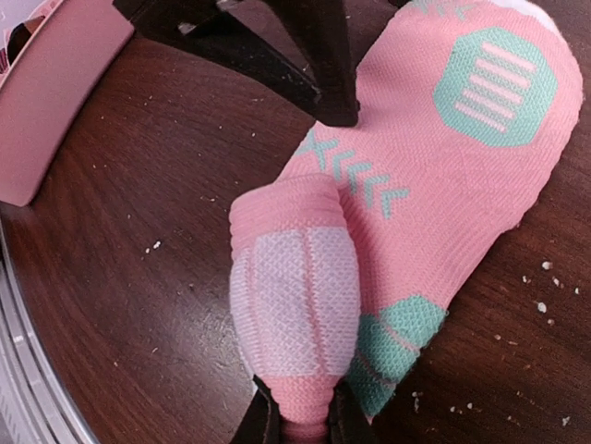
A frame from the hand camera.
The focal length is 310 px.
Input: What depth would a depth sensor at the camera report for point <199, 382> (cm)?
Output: 11.7
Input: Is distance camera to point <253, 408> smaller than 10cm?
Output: yes
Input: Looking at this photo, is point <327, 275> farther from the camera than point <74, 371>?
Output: no
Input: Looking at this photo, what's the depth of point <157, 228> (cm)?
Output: 14.8
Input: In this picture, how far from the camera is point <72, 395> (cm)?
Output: 14.2
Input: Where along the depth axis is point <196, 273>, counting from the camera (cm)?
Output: 13.2
